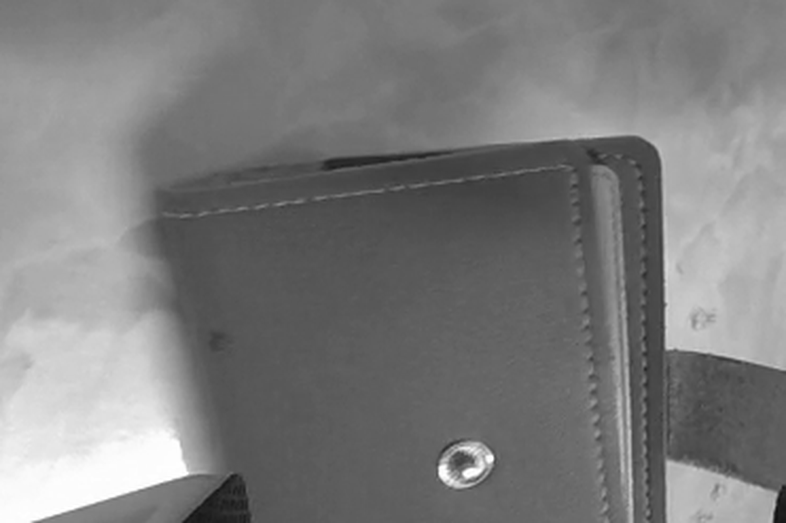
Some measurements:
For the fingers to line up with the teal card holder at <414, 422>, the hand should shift 1.6 cm to the left.
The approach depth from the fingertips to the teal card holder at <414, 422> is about 3.9 cm.
